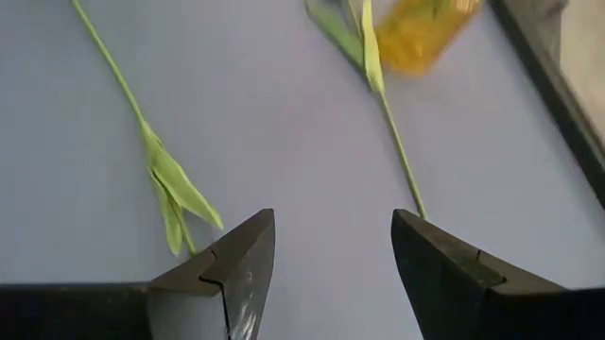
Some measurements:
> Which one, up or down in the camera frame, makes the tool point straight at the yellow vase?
Nudge it up.
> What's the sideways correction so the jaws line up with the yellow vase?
Estimate: 8.8 cm to the right.
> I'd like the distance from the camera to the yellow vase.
26.0 cm.
